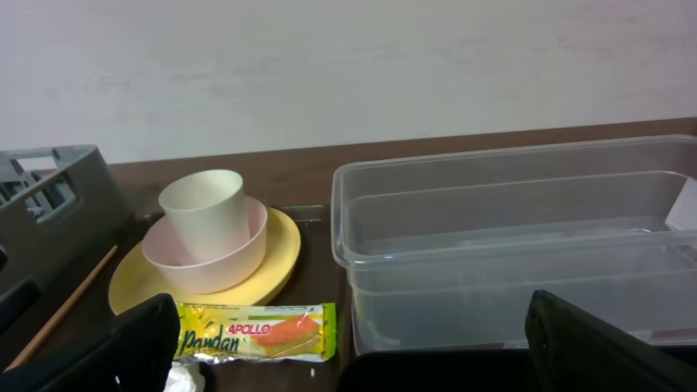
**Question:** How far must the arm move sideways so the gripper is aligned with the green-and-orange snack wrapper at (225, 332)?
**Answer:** Left 9.2 cm

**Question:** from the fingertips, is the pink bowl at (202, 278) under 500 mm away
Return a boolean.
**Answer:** True

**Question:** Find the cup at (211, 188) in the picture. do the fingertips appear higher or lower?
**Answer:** Lower

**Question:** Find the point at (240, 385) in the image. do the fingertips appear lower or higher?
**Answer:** Higher

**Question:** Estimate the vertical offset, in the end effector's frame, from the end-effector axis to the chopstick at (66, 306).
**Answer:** Down 16.3 cm

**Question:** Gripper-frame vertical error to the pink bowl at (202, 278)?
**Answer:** Down 12.7 cm

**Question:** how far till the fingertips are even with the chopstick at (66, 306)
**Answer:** 18.4 cm

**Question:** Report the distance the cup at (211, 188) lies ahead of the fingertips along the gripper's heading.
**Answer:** 24.6 cm

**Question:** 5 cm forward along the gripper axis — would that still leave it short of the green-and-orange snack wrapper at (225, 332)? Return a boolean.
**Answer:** True

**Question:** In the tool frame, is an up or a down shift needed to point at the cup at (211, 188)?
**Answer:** Down

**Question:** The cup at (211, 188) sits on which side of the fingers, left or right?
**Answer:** Left

